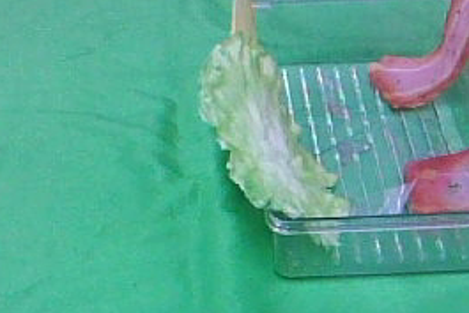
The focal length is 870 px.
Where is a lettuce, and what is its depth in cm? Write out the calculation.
Pixel: (271, 167)
Endpoints: (214, 49), (305, 217)
Span in the image = sqrt((305 - 214)^2 + (217 - 49)^2) = 191 px
True span: about 9.5 cm
Distance = focal length * true span / span in the image = 870 * 9.5 / 191 = 43.3 cm
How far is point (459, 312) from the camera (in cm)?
43.4
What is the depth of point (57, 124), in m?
0.529
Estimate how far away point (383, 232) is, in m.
0.423
